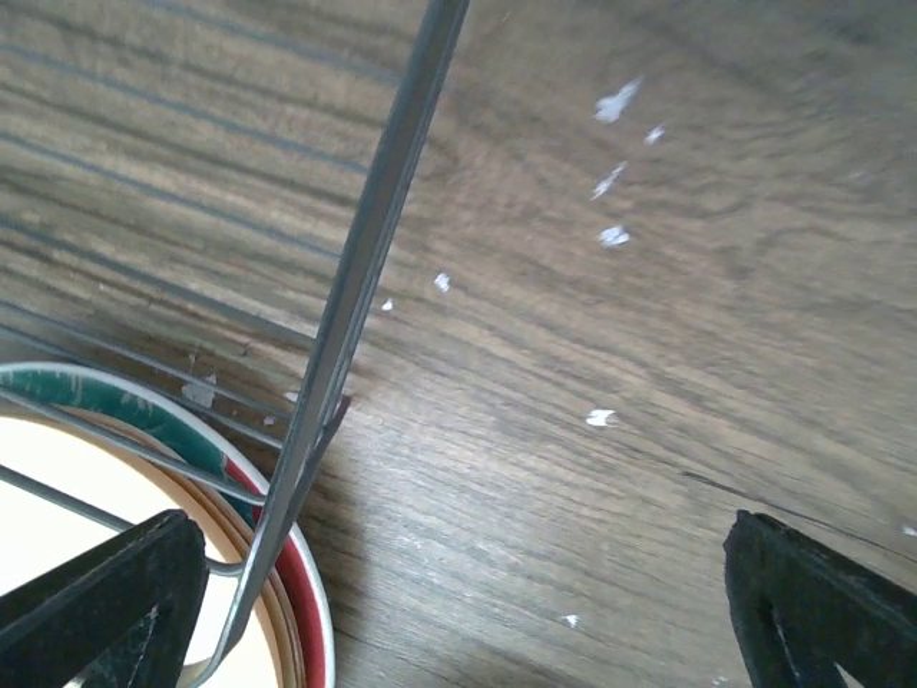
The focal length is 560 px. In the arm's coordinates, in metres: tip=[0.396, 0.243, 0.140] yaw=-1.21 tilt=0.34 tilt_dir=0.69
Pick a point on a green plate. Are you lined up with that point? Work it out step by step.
Green plate: at (294, 601)
Where the gripper would land: (500, 398)
Gap right in the image: about -0.077 m
Gap up in the image: about -0.077 m
Image right, in the arm's axes = (cos(yaw), sin(yaw)) = (cos(-1.21), sin(-1.21)) = (0.353, -0.936)
Image up, in the arm's axes = (-sin(yaw), cos(yaw)) = (0.936, 0.353)
Move = gap right * image right + gap up * image up = -0.077 * (0.353, -0.936) + (-0.077) * (0.936, 0.353) = (-0.099, 0.045) m
Target = tip + move = (0.396, 0.243) + (-0.099, 0.045) = (0.297, 0.288) m
Distance to move = sqrt((-0.099)^2 + 0.045^2) = 0.109 m
Lined up (within 0.02 m)? 0.109 >= 0.02, so no
